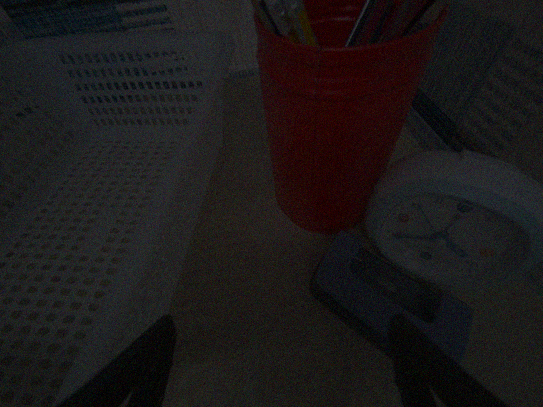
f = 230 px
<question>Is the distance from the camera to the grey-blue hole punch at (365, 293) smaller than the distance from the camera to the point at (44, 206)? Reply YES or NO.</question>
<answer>YES</answer>
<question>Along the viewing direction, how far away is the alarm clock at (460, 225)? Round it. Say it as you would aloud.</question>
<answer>fifteen centimetres</answer>
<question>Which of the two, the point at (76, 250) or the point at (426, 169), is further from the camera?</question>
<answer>the point at (76, 250)</answer>
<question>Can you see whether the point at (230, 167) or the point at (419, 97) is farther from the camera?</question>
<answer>the point at (419, 97)</answer>
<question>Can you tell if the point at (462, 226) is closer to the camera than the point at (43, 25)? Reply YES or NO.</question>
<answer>YES</answer>
